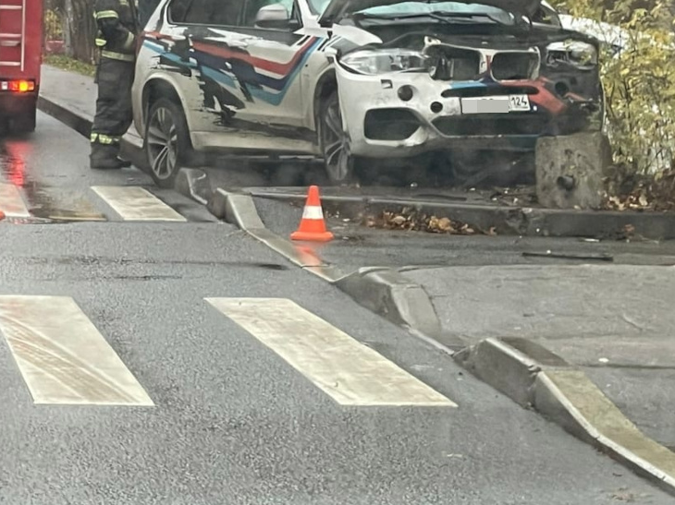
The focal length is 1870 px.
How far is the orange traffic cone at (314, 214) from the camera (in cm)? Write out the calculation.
Edge pixels: (311, 185), (311, 242)
Actual size ≈ 35.2 cm
Size in the image = 242 - 185 = 57 px
Depth = focal length × actual size / size in the image = 1870 × 35.2 / 57 = 1154.8 cm
